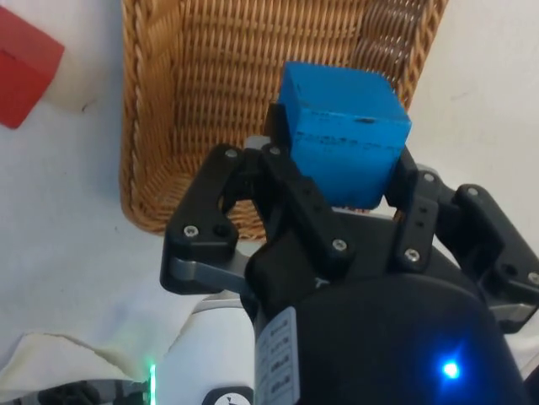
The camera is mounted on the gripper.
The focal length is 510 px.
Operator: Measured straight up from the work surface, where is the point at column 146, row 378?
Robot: ~1.8 cm
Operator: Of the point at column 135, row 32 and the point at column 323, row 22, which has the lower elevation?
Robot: the point at column 323, row 22
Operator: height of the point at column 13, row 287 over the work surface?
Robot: ~0.0 cm
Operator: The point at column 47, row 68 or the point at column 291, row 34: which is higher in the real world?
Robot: the point at column 47, row 68
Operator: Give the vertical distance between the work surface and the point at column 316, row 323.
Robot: ~29.8 cm
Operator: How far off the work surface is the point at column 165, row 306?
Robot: ~0.0 cm
